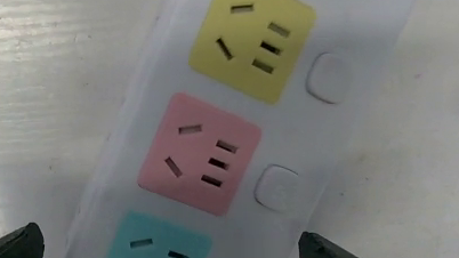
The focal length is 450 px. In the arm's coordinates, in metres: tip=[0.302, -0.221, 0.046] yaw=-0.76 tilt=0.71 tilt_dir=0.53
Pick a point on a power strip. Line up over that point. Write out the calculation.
Power strip: at (283, 18)
Going straight down, the gripper lands at: (165, 234)
Error right in the image ≈ 0.038 m
Error up in the image ≈ 0.072 m
Image right, in the arm's axes = (cos(yaw), sin(yaw)) = (cos(-0.76), sin(-0.76)) = (0.725, -0.689)
Image up, in the arm's axes = (-sin(yaw), cos(yaw)) = (0.689, 0.725)
Move = error right * image right + error up * image up = 0.038 * (0.725, -0.689) + 0.072 * (0.689, 0.725) = (0.077, 0.026) m
New position = tip + move = (0.302, -0.221) + (0.077, 0.026) = (0.379, -0.195) m
Distance to move = sqrt(0.077^2 + 0.026^2) = 0.081 m
Lined up before moving (within 0.02 m)? 0.081 >= 0.02, so no
